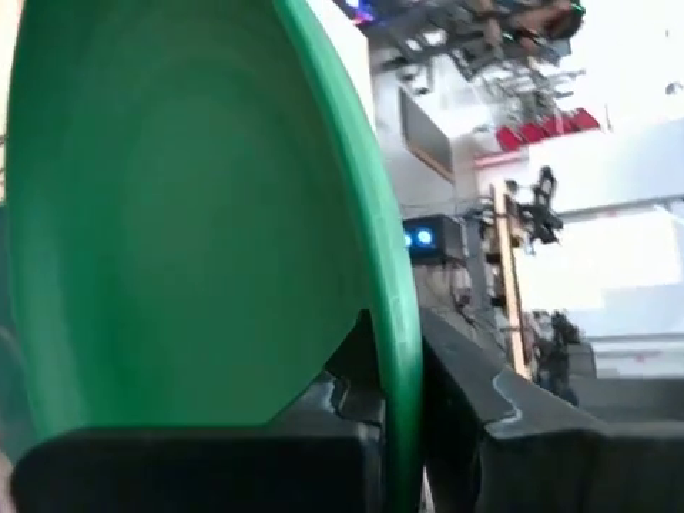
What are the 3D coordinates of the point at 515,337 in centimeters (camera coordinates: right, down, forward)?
(101.1, 46.9, 269.5)

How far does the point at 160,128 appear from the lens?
0.164 meters

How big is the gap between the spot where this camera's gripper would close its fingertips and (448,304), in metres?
3.370

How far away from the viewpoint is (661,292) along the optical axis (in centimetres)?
326.1

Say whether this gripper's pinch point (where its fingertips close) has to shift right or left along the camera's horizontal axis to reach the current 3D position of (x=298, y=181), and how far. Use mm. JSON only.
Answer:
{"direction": "left", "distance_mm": 24}

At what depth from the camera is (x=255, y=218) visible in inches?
5.63

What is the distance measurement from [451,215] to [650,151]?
95.80 inches

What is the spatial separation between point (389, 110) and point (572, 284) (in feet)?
6.292

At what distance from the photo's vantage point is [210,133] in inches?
5.86

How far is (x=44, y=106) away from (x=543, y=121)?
528.5 centimetres

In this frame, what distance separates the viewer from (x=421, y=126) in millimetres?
4408

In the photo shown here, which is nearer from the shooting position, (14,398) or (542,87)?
(14,398)

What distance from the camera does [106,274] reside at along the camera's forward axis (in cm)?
19.3

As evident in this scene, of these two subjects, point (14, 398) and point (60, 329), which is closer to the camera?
point (60, 329)

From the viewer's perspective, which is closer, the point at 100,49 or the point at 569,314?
the point at 100,49

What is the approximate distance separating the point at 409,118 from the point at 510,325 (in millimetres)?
2189

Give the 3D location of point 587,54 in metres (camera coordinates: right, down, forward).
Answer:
(2.367, -1.941, 4.413)

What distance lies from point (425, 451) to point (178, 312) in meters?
0.117

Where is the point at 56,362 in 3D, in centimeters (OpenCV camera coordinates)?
(-12.1, 4.5, 19.7)

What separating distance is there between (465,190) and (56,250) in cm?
548.0

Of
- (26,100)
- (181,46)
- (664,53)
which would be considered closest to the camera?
(181,46)

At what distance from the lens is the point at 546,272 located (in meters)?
2.784

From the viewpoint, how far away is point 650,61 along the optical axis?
4242 mm

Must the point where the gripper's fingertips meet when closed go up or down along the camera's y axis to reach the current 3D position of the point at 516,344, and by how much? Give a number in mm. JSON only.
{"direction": "down", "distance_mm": 491}

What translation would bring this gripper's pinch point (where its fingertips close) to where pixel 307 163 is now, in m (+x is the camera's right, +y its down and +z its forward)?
(-0.021, -0.043, 0.014)

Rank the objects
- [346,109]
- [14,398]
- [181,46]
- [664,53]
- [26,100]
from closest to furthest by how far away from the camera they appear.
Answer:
[346,109], [181,46], [26,100], [14,398], [664,53]

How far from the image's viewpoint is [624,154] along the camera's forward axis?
13.993 feet
